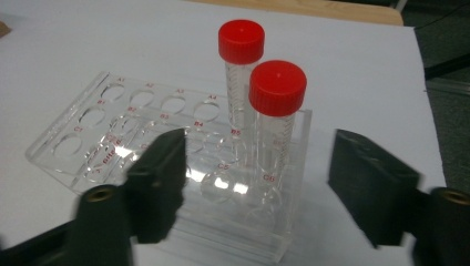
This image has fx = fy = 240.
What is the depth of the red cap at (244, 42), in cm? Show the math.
Real size: about 1.9 cm
Edges: (218, 42), (263, 42)
Size in the image = 263 - 218 = 45 px
Depth = focal length * real size / size in the image = 240 * 1.9 / 45 = 10.1 cm
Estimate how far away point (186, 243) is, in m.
0.174
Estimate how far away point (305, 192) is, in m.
0.194
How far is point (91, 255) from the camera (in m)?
0.046
